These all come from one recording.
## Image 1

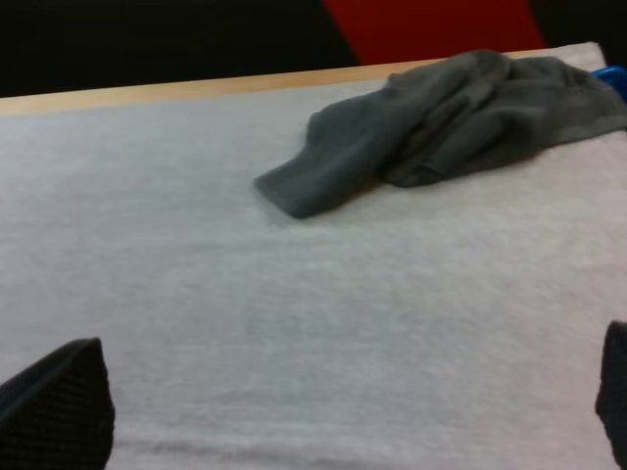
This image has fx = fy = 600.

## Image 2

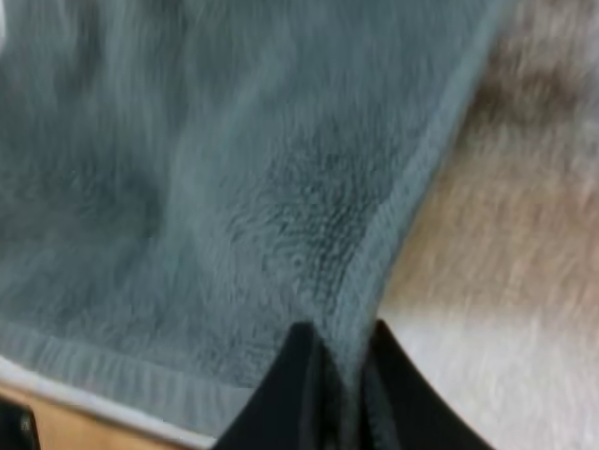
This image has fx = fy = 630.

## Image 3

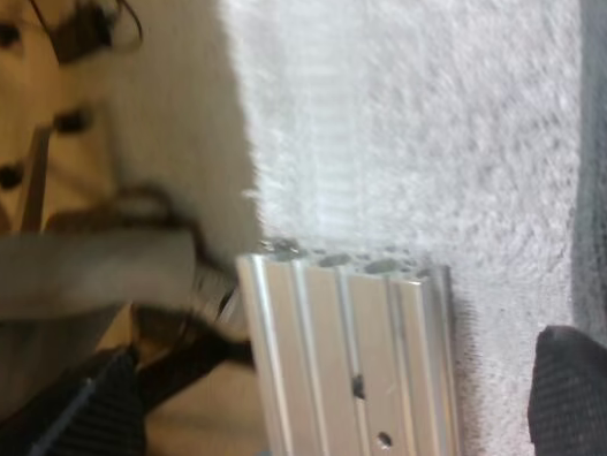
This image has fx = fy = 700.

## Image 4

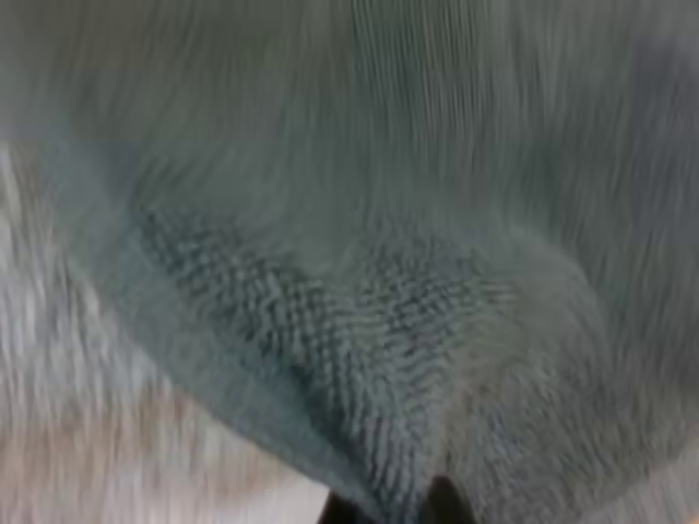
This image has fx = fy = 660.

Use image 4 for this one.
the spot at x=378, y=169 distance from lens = 12.7 cm
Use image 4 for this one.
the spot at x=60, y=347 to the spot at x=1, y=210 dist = 2.1 cm
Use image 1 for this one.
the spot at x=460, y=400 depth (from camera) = 42.2 cm
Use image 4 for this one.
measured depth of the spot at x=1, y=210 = 9.4 cm
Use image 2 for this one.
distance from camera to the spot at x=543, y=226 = 18.1 cm
